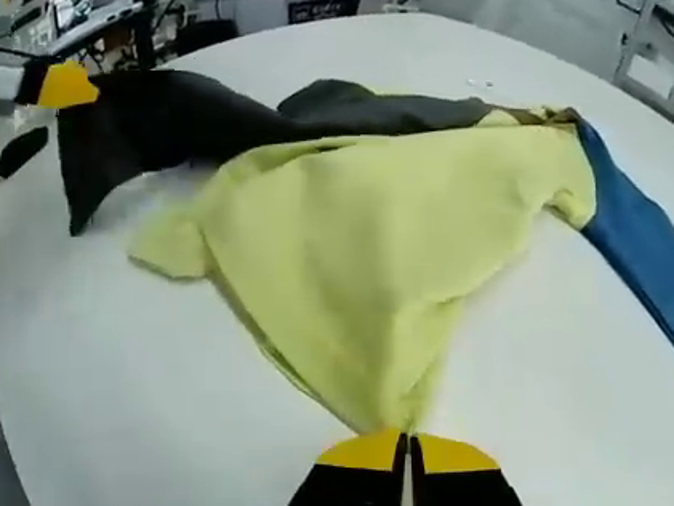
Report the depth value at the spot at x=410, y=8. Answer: Depth: 188.5 cm.
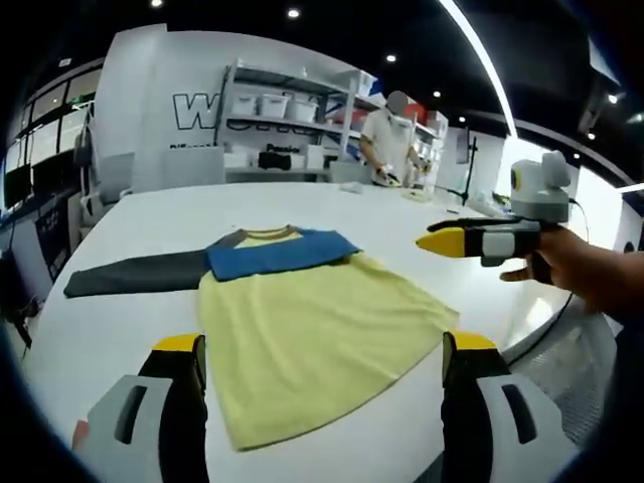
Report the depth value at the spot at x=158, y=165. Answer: Depth: 177.4 cm.
